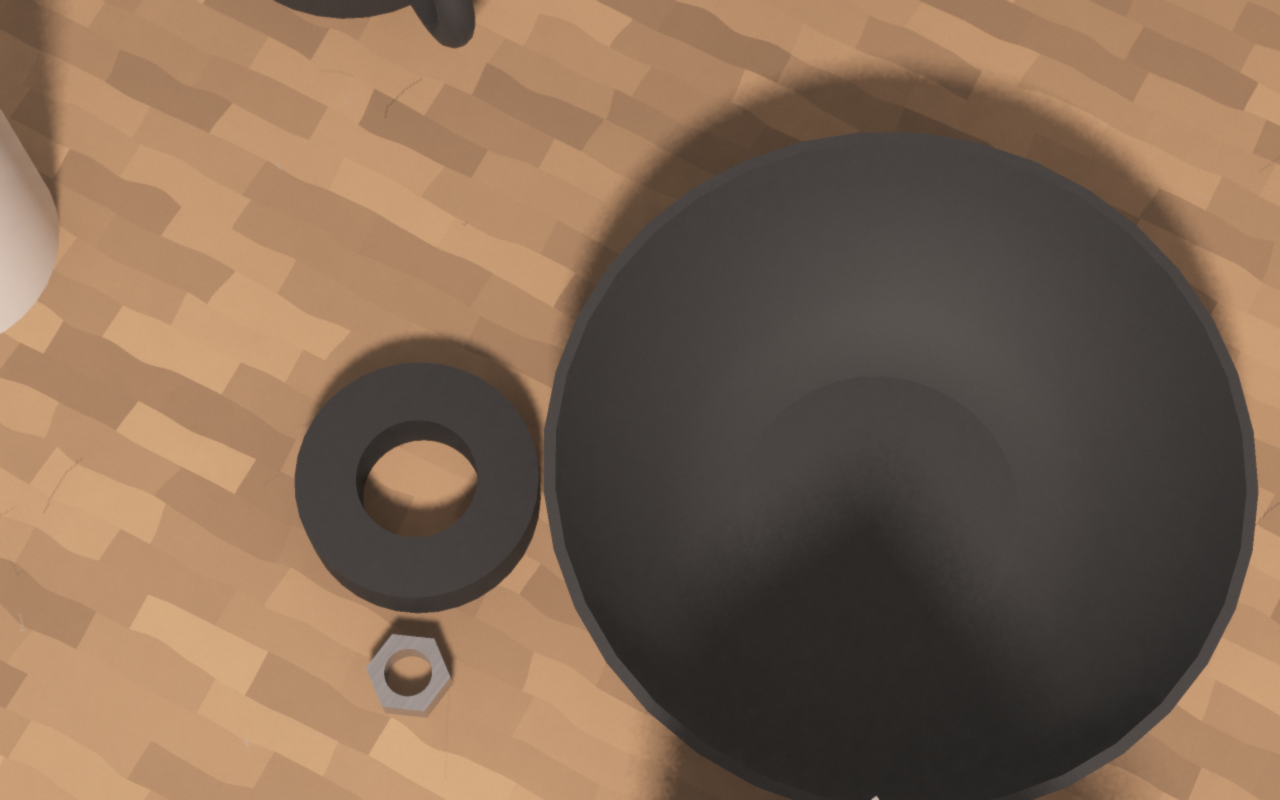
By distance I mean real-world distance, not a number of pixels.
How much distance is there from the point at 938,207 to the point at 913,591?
0.337 feet

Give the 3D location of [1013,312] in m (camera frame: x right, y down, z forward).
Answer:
(0.101, -0.024, 0.636)

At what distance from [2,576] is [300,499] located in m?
0.085

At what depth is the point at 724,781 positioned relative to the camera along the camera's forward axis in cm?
61.4

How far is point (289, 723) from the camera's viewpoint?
61.8 centimetres

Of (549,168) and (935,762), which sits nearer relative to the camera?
(935,762)

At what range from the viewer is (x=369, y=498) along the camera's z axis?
63.6 cm

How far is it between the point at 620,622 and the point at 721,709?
0.111 feet

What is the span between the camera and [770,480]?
2.082ft

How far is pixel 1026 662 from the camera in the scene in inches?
24.13

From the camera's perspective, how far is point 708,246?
0.620m

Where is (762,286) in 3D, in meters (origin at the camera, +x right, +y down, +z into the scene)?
(0.033, -0.031, 0.634)

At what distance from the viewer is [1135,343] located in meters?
0.618

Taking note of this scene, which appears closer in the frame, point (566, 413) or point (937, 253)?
point (566, 413)

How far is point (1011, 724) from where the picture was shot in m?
0.598

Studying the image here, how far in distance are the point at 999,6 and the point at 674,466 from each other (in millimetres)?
172
